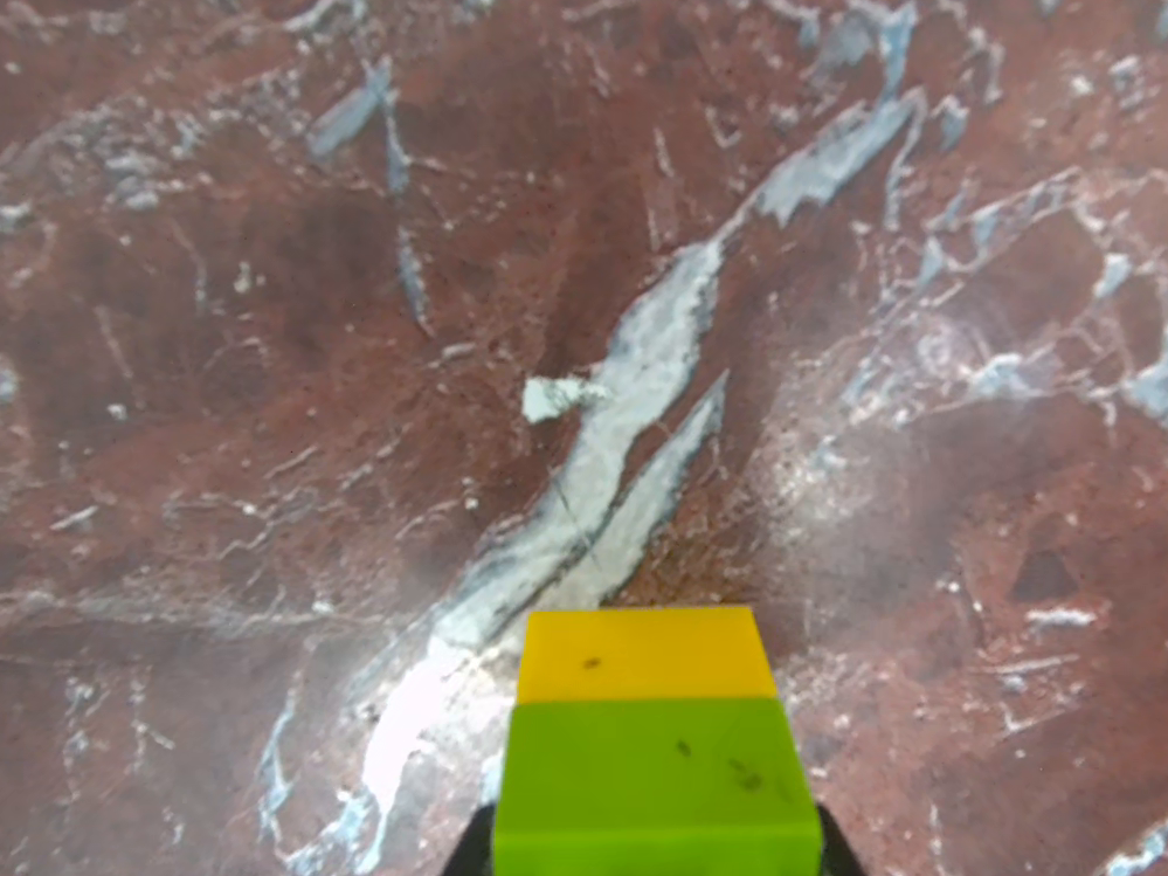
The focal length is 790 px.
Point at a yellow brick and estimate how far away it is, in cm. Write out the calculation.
Location: (598, 656)
Edges: (523, 658), (762, 651)
Apparent span = √((762 − 523)² + (658 − 651)²) = 239 px
True span ≈ 2.9 cm
Depth = focal length × true span / apparent span = 790 × 2.9 / 239 = 9.6 cm
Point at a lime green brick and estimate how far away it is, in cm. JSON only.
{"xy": [659, 822], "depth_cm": 7.3}
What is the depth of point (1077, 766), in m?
0.12
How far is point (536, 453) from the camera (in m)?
0.10
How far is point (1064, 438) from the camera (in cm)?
10.8
